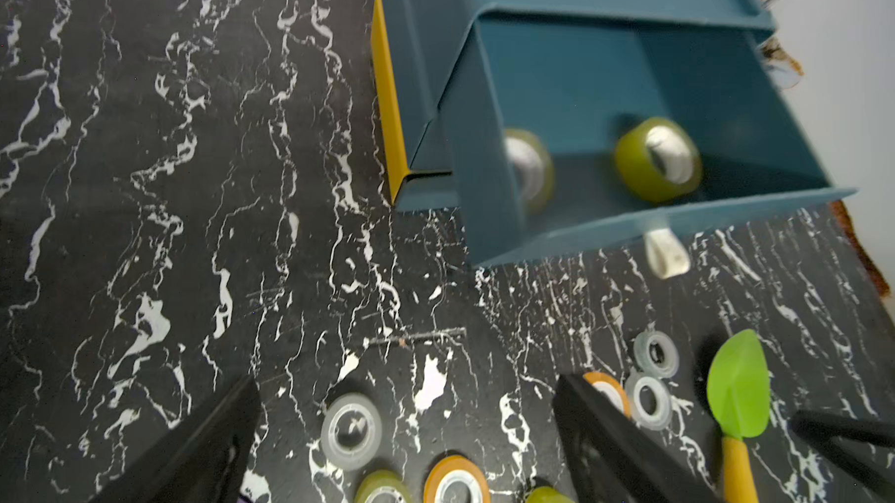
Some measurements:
<question>How far must the jaws travel forward to reach the level of the yellow-green tape roll @ (655, 154)? (in centimetres)</question>
<answer>approx. 15.2 cm</answer>
<question>To line the hand up with the yellow-green tape roll @ (655, 154), how far left or right, and how far up or down? (in centimetres)</question>
<answer>right 16.7 cm / up 1.5 cm</answer>
